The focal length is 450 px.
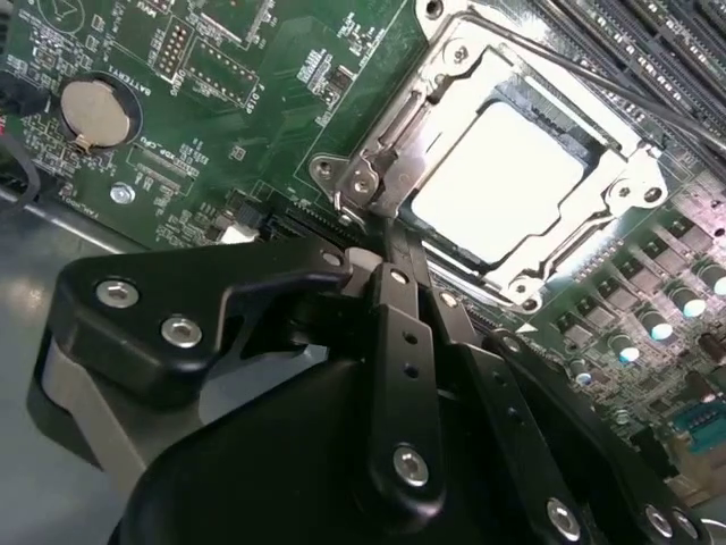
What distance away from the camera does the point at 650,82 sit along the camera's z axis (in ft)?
0.424

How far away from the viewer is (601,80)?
0.130m

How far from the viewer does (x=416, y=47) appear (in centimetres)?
12.8

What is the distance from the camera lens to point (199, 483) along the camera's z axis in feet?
0.180

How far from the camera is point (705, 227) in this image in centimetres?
15.6

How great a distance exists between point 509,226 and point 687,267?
0.243ft

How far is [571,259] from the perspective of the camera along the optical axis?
0.533 feet

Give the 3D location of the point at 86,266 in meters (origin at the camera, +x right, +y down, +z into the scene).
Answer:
(-0.045, -0.001, 0.073)

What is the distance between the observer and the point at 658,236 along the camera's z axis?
6.23 inches

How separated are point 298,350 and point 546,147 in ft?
0.308

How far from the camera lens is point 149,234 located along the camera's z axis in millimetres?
163

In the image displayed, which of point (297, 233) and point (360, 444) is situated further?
point (297, 233)

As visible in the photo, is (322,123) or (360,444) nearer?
(360,444)

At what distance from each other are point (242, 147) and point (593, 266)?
132mm

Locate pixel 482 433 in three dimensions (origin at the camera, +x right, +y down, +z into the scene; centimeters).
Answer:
(2.2, 2.9, 8.0)

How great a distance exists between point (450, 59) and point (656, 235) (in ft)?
0.322

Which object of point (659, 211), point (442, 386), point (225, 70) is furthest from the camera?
point (659, 211)

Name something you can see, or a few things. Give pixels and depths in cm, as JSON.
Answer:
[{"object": "cpu", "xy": [505, 183], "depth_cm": 14.1}]
